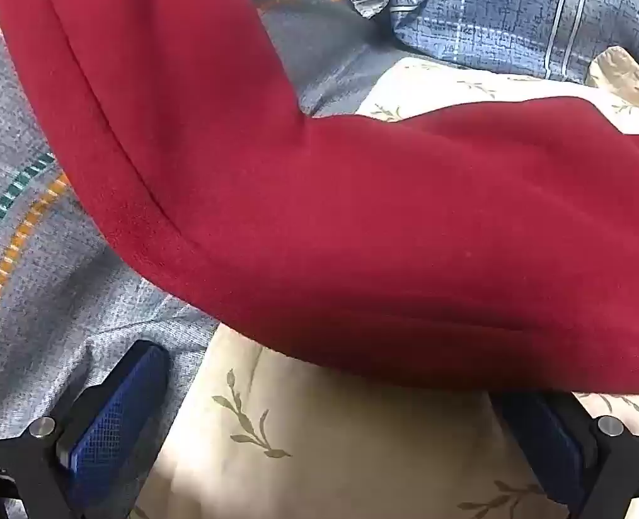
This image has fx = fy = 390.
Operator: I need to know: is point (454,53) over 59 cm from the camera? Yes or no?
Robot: No.
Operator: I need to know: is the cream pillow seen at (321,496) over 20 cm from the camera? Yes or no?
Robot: No.
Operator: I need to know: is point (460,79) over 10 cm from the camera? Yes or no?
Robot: Yes.
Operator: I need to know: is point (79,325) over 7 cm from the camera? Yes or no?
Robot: Yes.
